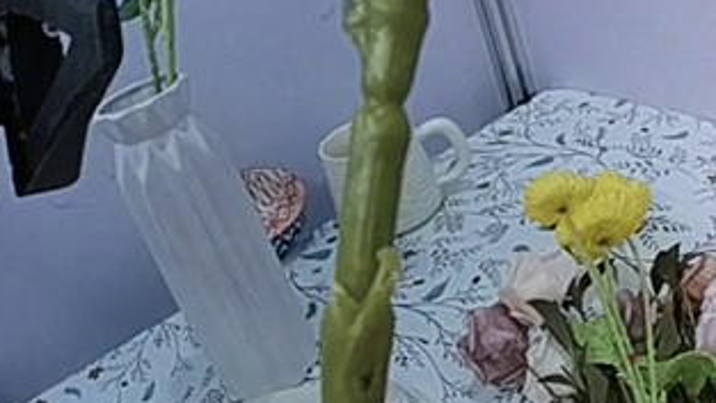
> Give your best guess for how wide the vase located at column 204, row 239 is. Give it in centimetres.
about 7.8 cm
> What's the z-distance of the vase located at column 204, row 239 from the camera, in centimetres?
about 50.4 cm
